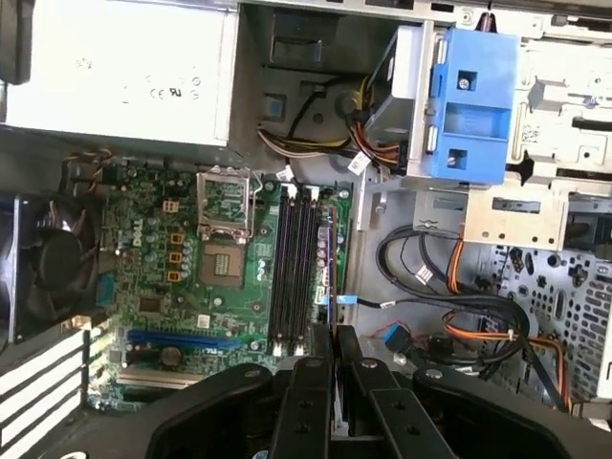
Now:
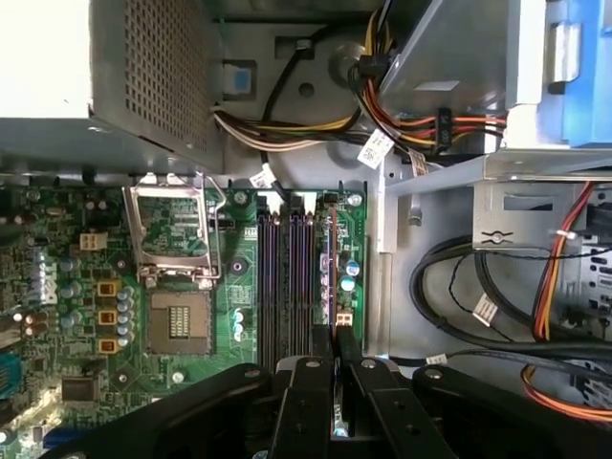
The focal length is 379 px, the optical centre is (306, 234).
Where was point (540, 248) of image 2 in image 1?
[453, 232]
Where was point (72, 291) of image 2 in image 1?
[153, 238]
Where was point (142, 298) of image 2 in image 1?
[199, 247]
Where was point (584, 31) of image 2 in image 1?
[438, 131]
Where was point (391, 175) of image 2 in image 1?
[369, 179]
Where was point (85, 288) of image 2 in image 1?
[161, 237]
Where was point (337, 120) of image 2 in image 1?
[337, 140]
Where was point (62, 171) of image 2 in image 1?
[150, 158]
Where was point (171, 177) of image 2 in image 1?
[230, 169]
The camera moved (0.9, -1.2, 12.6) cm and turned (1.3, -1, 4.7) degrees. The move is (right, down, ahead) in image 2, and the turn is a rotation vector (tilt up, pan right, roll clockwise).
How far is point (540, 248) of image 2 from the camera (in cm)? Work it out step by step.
Match in image 1: (453, 232)
Lens distortion: small
Corrected for the turn = (453, 232) rotated by (-1.3, 1, -4.7) degrees = (460, 228)
Parallax in x = 460 - 540 = -80 px
Pixels from centre = 460 - 306 = 154 px
Depth = (focal length · move right - pixels from centre · move ahead) / parallax = (379 · 0.9 - 154 · 12.6) / (-80) = (341.1 - 1940.4) / (-80) = -1599.3 / (-80) = 20.0 cm
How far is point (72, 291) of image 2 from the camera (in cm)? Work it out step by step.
Match in image 1: (153, 238)
Lens distortion: small
Corrected for the turn = (153, 238) rotated by (-1.3, 1, -4.7) degrees = (162, 259)
Parallax in x = 162 - 72 = 90 px
Pixels from centre = 162 - 306 = -144 px
Depth = (focal length · move right - pixels from centre · move ahead) / parallax = (379 · 0.9 - (-144) · 12.6) / 90 = (341.1 - (-1814.4)) / 90 = 2155.5 / 90 = 23.9 cm
